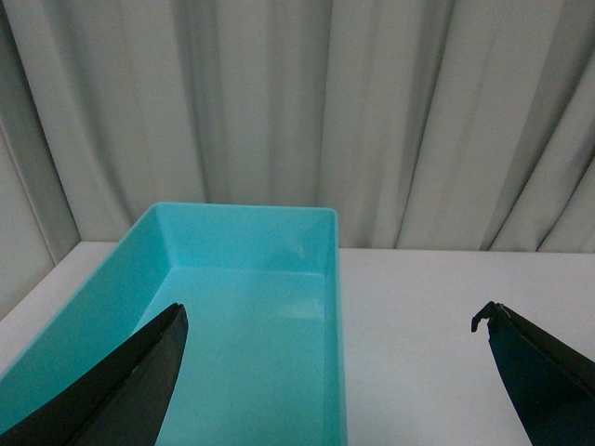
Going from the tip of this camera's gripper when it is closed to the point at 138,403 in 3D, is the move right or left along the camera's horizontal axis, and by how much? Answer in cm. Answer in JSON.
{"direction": "left", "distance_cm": 4.1}

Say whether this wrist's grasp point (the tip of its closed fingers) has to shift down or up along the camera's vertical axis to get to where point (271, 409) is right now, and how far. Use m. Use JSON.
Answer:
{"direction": "down", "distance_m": 0.150}

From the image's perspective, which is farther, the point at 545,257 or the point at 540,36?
the point at 545,257

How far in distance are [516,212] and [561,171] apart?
0.255 feet

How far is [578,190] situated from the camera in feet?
1.668

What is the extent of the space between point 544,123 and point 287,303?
399 mm

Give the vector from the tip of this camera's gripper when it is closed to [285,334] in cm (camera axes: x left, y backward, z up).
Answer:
(2.2, -32.7, -10.2)

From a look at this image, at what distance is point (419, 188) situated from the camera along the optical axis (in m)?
0.512

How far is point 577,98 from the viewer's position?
1.417ft

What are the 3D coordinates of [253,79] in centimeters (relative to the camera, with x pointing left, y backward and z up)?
(5.2, -44.2, 17.8)

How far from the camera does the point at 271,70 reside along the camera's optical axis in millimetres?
436

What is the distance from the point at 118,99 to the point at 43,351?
0.318 metres

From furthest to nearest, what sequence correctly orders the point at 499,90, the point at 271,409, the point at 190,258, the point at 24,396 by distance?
the point at 190,258 → the point at 499,90 → the point at 271,409 → the point at 24,396

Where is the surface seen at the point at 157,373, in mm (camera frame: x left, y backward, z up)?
(31, -82, -32)

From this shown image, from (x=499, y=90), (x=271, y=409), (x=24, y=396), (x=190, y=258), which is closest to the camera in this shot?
(x=24, y=396)

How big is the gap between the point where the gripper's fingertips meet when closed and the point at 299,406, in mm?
292

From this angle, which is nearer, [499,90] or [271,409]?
[271,409]

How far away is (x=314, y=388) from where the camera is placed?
0.368 meters

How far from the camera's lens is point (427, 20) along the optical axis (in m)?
0.409

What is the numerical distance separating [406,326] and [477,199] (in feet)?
0.695

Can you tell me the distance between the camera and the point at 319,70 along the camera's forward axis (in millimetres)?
441

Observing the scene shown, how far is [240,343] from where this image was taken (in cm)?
41.8

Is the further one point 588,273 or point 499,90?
point 588,273

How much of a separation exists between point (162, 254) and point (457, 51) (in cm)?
43.9

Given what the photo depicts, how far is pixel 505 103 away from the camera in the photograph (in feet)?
1.429

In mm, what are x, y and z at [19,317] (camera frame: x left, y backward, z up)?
(348, -459, -111)

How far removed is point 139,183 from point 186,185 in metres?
0.074
